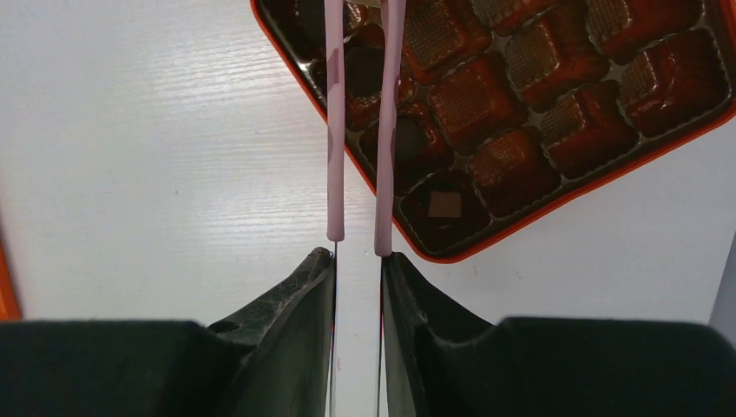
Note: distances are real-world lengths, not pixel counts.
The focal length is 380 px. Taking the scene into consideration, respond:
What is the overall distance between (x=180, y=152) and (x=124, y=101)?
0.154ft

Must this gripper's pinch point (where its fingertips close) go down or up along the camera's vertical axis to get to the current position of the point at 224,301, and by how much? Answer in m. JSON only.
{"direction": "down", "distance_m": 0.059}

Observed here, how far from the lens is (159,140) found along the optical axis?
255 mm

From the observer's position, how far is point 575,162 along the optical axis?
0.204 meters

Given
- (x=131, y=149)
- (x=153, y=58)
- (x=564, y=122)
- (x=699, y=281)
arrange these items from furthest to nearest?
1. (x=699, y=281)
2. (x=131, y=149)
3. (x=153, y=58)
4. (x=564, y=122)

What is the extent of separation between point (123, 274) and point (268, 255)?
0.398 feet

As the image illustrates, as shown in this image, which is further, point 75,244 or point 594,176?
point 75,244

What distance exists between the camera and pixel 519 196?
21.2cm

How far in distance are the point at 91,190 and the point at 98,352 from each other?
299mm

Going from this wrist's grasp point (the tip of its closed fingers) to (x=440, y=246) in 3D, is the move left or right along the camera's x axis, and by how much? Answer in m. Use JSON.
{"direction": "right", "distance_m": 0.047}

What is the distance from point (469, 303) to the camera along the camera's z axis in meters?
0.296

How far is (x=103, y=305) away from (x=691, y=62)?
1.403 ft

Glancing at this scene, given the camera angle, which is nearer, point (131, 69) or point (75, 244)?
point (131, 69)

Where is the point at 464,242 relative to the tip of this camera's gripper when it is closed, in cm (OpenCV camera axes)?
(6.0, 0.2, 6.8)

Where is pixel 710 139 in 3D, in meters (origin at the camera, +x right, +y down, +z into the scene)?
(0.225, -0.044, 0.242)

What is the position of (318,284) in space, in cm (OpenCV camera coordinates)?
(-1.2, 2.0, 9.9)

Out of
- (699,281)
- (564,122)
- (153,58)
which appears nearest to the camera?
(564,122)

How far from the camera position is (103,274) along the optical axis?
29.8 cm

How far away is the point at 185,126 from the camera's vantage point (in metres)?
0.251

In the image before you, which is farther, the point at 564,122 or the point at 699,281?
the point at 699,281

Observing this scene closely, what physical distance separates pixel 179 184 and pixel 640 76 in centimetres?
28.8

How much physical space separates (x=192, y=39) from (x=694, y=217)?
361mm

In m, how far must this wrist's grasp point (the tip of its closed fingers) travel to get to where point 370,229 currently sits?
0.126

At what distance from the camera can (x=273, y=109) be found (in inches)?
9.65

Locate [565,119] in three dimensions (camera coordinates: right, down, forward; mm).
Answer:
(107, -47, 198)

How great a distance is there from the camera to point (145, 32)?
0.757 feet

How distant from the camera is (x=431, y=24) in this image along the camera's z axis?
0.199 metres
